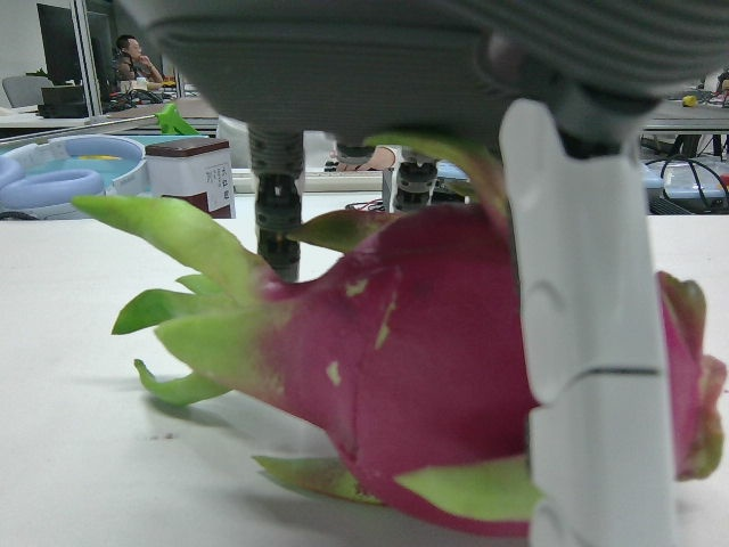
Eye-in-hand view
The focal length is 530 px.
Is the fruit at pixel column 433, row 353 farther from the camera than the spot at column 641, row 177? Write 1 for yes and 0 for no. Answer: 1
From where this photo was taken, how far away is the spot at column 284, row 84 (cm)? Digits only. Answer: 9.0
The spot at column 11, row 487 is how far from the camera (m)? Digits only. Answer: 0.187
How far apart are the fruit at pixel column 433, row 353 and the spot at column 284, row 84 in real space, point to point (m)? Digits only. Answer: 0.065
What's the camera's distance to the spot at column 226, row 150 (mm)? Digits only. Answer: 636
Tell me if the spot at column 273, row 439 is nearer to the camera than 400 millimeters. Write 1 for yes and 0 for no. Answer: 1
